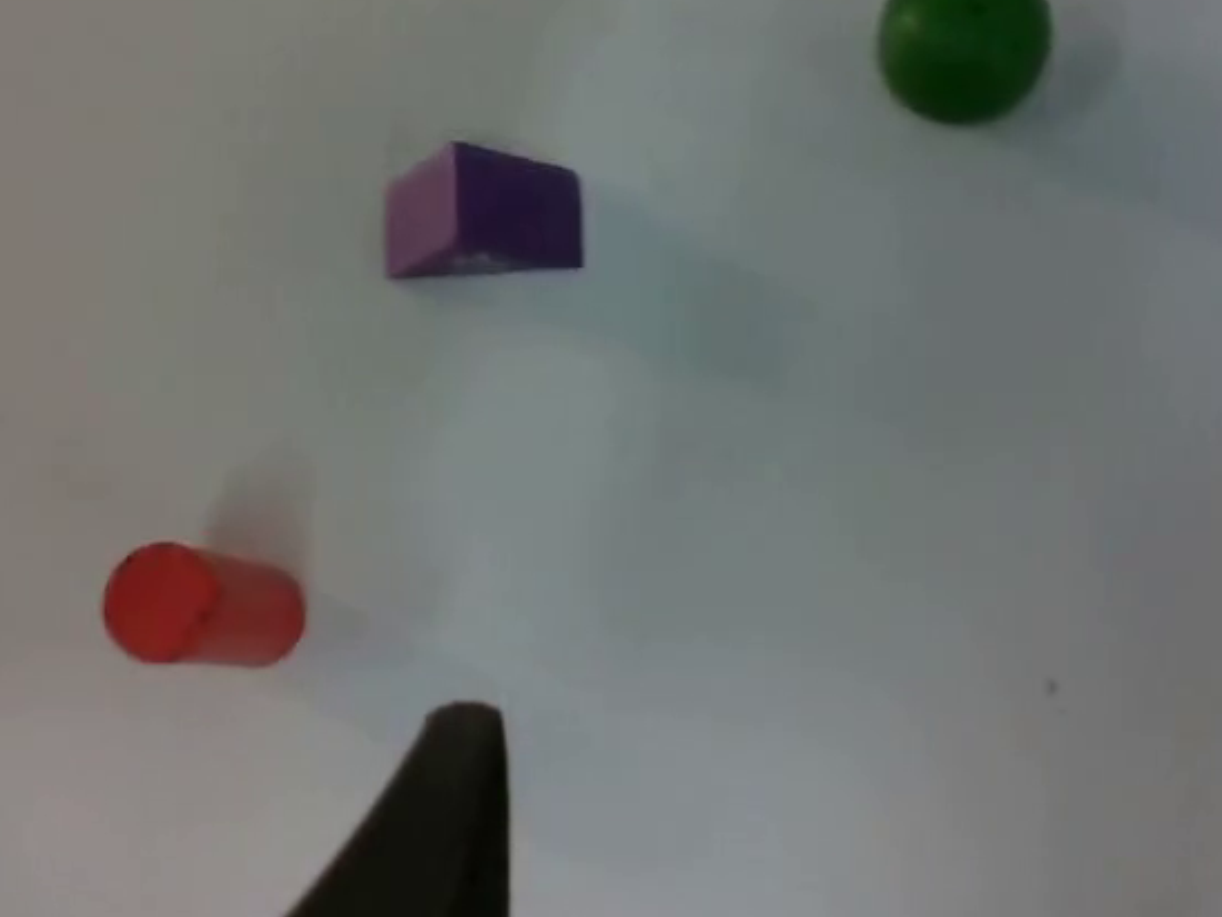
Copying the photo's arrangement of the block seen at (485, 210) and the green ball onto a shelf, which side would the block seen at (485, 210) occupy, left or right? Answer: left
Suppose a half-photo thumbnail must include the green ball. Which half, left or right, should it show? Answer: right
